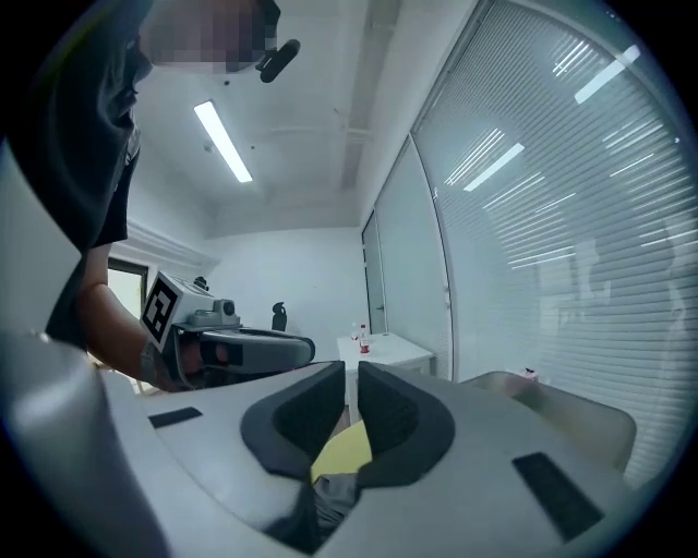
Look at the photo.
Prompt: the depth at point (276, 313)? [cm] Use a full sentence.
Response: In this image, the depth of point (276, 313) is roughly 233 centimeters.

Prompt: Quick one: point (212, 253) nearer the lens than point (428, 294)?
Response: No

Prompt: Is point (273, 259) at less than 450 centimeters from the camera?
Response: Yes

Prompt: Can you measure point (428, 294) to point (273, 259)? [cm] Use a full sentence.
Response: Going straight from point (428, 294) to point (273, 259) covers 260 centimeters.

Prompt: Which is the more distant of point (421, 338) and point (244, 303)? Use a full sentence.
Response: Ranking point (421, 338) and point (244, 303) by depth, the farther comes out as point (244, 303).

